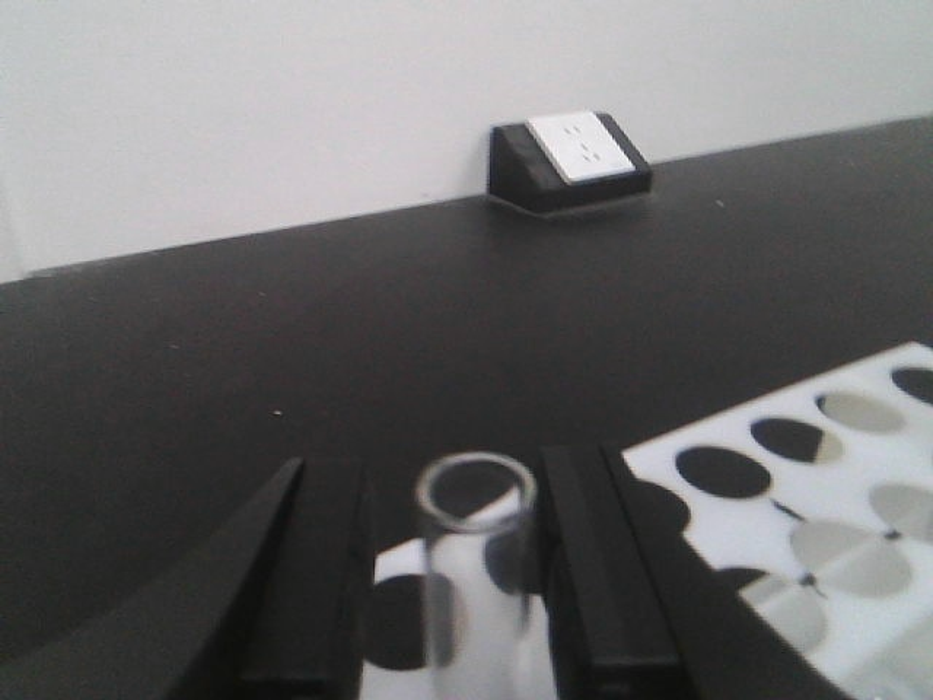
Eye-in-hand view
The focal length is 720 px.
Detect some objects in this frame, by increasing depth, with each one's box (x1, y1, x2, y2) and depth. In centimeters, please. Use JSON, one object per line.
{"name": "white perforated rack", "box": [622, 343, 933, 700], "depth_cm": 16.4}
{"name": "black box", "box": [487, 112, 652, 214], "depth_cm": 68.5}

